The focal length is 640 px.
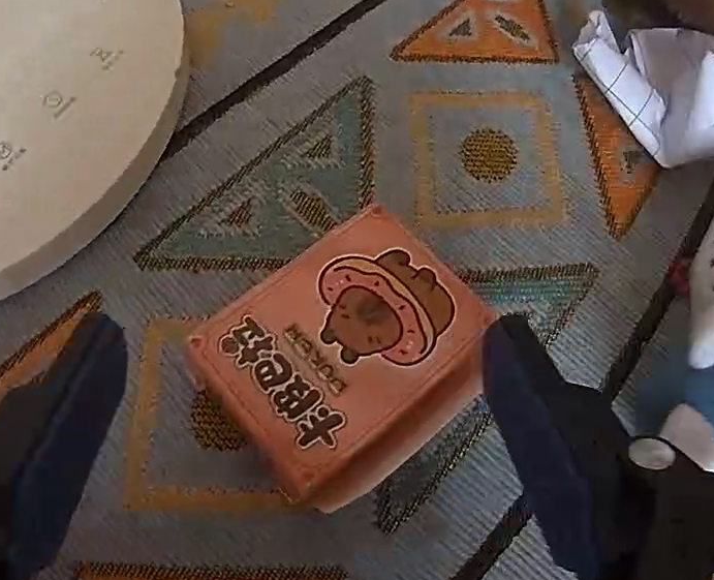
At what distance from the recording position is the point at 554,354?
0.154 meters

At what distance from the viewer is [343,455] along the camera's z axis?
0.378 ft

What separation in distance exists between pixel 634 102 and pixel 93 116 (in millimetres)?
152

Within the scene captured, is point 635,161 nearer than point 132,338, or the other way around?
point 132,338

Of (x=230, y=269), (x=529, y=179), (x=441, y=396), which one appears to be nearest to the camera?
(x=441, y=396)

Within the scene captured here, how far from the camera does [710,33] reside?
6.72 inches

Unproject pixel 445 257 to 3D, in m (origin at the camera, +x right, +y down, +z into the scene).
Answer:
(0.023, -0.008, 0.161)

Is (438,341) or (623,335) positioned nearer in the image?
(438,341)

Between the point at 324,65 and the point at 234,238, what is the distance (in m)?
0.064

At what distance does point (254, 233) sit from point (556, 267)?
0.079m

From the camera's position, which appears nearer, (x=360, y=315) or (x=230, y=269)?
(x=360, y=315)

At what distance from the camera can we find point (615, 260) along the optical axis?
166mm

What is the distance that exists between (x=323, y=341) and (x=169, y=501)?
50 millimetres

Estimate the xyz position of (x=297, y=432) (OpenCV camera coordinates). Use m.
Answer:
(-0.011, 0.027, 0.116)

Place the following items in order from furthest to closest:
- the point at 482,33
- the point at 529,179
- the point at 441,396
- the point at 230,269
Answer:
1. the point at 482,33
2. the point at 529,179
3. the point at 230,269
4. the point at 441,396

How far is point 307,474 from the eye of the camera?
113 mm

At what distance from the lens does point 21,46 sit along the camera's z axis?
0.504 feet

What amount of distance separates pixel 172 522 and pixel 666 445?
0.324ft

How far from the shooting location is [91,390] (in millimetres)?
93

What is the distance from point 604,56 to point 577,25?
0.044 metres

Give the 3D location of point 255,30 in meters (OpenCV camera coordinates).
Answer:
(-0.031, -0.081, 0.185)

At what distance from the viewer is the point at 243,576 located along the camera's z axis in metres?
0.126

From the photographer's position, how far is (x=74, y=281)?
147 mm
